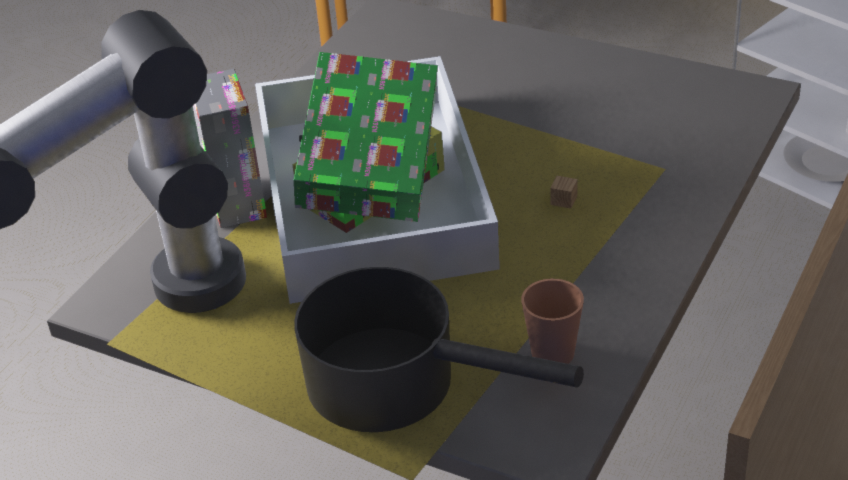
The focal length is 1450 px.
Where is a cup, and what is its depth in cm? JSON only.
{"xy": [552, 318], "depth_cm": 158.0}
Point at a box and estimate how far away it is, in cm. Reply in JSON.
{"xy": [231, 146], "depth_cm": 180.2}
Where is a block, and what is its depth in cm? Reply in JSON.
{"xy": [564, 192], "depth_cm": 184.7}
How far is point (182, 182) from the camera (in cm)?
163.4
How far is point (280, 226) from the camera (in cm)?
174.9
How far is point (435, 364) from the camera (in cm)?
156.1
